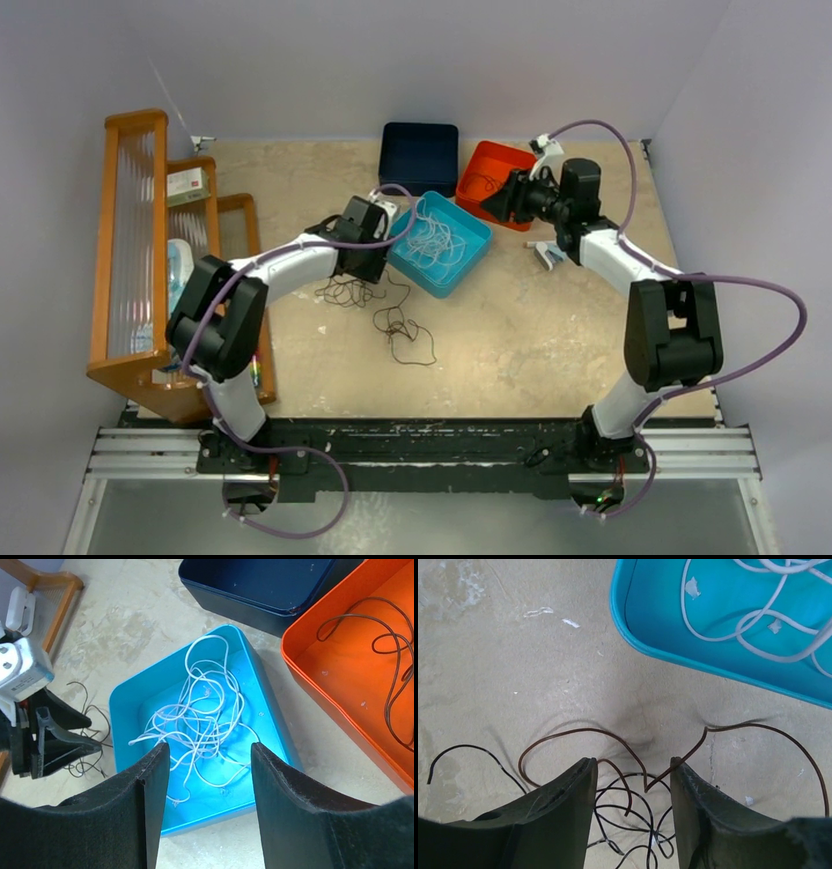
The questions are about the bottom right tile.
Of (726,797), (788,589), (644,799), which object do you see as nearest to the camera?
(726,797)

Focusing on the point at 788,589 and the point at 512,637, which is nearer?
the point at 788,589

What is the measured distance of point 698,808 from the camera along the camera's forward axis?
0.08m

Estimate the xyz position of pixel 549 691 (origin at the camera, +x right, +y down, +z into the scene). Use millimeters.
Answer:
(-45, -13, 172)

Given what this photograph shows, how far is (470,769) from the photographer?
0.19 m

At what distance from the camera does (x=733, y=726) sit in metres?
0.17

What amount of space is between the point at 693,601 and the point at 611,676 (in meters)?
0.06

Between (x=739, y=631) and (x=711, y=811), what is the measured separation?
3.57 inches

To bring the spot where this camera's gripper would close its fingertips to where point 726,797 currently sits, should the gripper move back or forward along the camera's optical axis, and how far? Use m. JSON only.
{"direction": "back", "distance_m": 0.060}

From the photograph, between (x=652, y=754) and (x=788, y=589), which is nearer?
(x=788, y=589)

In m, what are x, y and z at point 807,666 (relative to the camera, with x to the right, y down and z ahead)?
(0.102, -0.027, 0.147)

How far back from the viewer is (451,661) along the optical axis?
174 mm

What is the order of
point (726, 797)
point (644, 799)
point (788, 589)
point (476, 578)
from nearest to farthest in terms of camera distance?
point (726, 797) → point (788, 589) → point (476, 578) → point (644, 799)

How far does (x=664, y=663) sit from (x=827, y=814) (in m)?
0.15

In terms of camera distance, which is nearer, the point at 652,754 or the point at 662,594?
the point at 662,594

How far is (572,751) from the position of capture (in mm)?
181

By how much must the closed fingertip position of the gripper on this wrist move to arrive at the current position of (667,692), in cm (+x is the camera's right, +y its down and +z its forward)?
(2.1, -3.9, 1.6)

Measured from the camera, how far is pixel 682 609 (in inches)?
5.75

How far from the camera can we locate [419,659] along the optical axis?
17.6 cm

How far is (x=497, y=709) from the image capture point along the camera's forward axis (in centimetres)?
17.9

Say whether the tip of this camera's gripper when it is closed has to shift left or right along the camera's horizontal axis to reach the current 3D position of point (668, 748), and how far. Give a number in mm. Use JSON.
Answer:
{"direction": "right", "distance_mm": 23}

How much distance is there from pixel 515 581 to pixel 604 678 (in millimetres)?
71

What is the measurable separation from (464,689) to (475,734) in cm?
2.9

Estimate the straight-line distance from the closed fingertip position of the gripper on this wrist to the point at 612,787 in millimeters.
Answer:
44

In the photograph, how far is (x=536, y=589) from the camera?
0.16 meters

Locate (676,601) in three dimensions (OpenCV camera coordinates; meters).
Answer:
(0.028, -0.060, 0.147)

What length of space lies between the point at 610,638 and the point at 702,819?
117 millimetres
